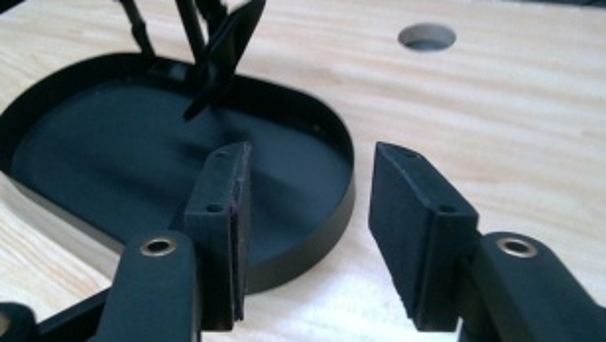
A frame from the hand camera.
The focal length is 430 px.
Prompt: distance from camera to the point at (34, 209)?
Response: 29.5 cm

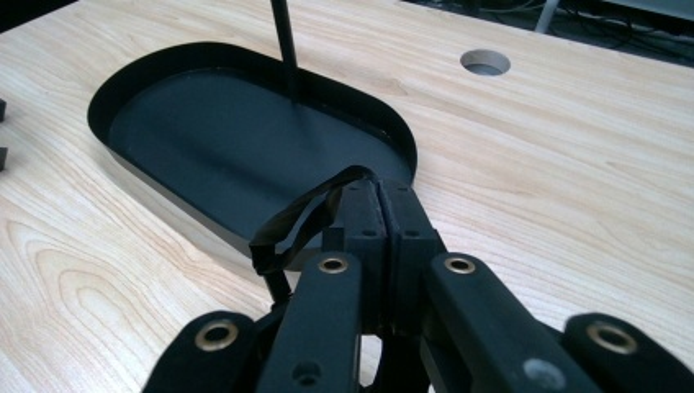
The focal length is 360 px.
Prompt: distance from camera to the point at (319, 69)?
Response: 36.8 cm

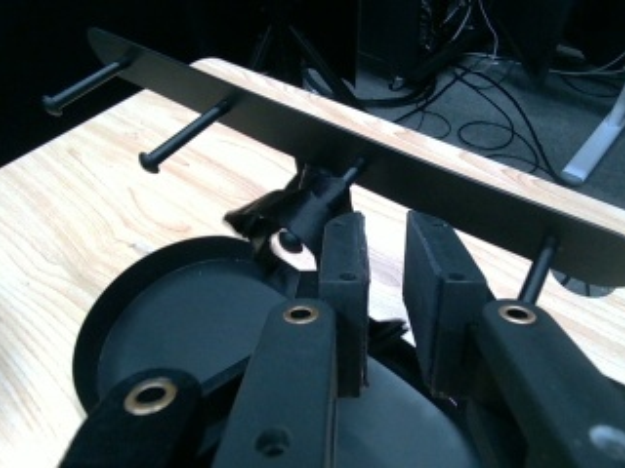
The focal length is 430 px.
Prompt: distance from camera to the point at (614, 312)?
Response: 28.7 cm

